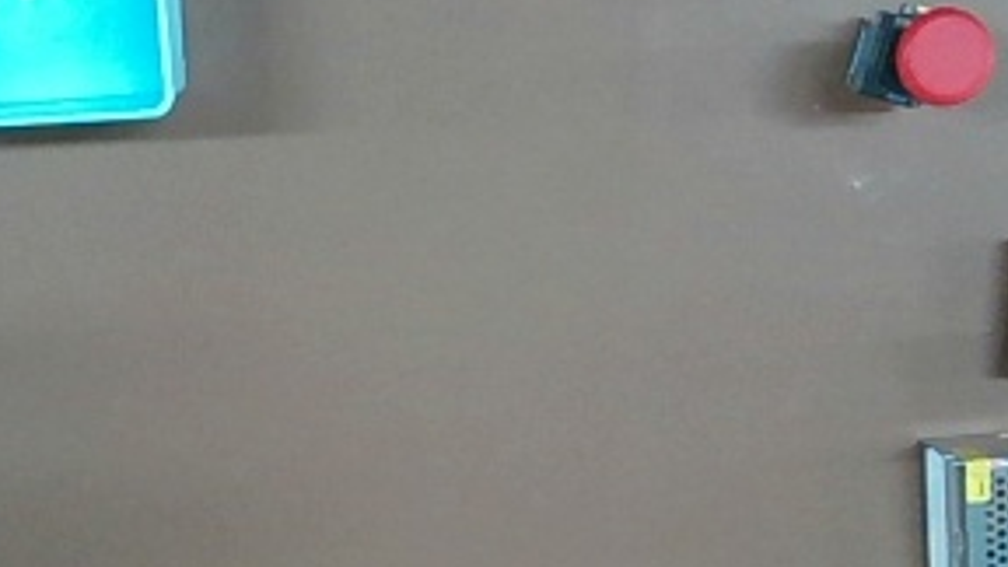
I'm curious how wide the red button is. Answer: 3.9 centimeters
How far into the scene is the red button, counting from the camera? Answer: 52.8 centimeters
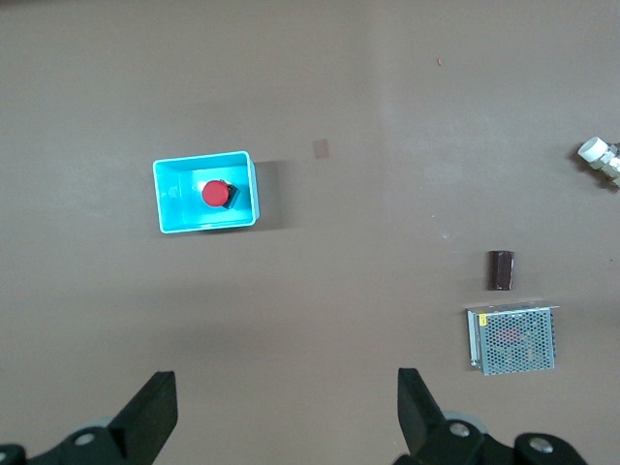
How far into the scene is the red button, counting from the camera? Answer: 53.4 centimeters
